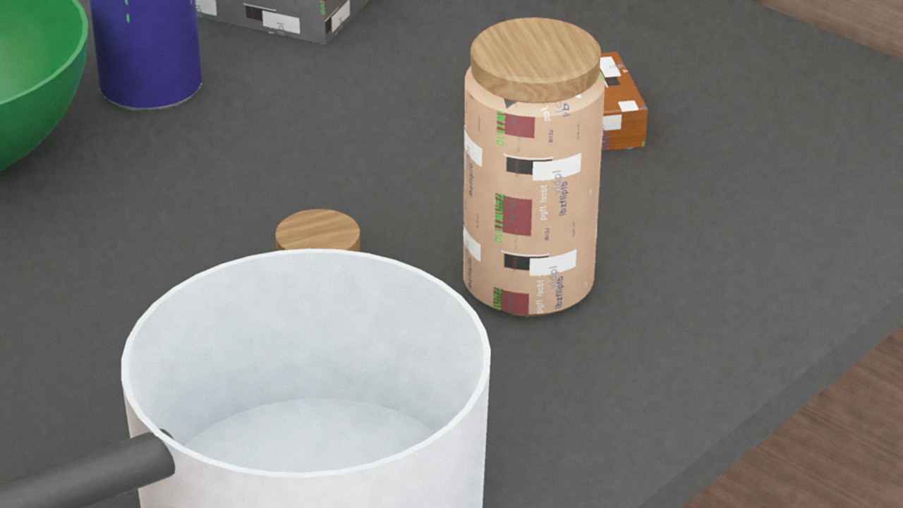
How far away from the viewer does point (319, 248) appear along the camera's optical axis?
1.107 metres

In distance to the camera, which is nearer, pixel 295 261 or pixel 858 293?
pixel 295 261

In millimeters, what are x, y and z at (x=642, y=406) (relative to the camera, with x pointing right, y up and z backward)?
(99, -80, -1048)

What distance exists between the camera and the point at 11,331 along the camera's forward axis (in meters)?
1.098

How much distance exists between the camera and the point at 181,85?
1.283 m

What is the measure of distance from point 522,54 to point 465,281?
0.147 metres

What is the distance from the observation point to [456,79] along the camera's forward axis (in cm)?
132.2

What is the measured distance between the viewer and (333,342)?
1.026m

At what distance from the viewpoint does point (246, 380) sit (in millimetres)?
1028

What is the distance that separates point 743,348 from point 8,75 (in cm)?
51.1

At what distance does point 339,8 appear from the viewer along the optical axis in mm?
1365

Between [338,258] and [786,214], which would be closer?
[338,258]

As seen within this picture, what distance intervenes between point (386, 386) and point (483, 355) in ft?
0.367

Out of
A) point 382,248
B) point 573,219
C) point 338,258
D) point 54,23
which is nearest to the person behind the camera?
point 338,258

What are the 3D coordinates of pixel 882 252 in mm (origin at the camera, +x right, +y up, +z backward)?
(249, 1, -1163)

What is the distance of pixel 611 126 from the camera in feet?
4.071

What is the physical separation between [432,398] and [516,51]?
0.608 ft

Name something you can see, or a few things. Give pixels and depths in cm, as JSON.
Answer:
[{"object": "pot", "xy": [293, 394], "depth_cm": 104.3}]
